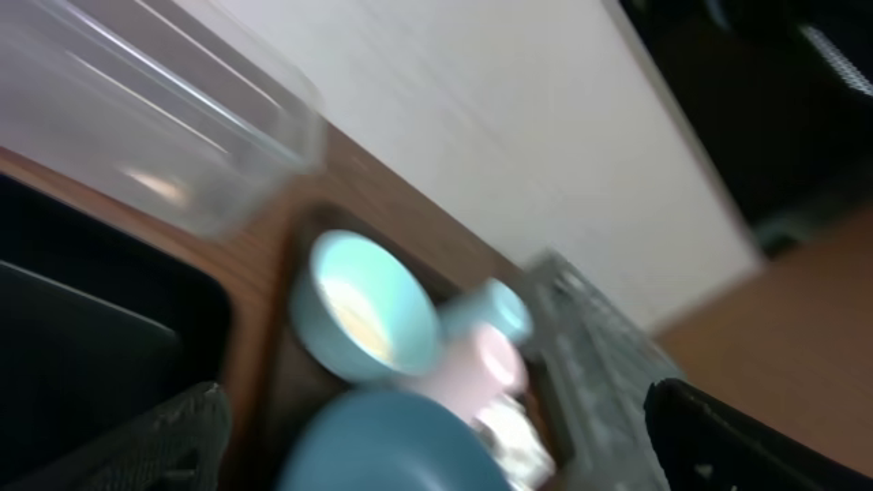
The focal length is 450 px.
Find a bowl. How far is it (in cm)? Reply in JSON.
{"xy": [364, 319], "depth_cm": 37.6}
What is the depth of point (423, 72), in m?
0.570
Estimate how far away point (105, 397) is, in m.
0.203
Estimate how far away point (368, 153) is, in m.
0.626
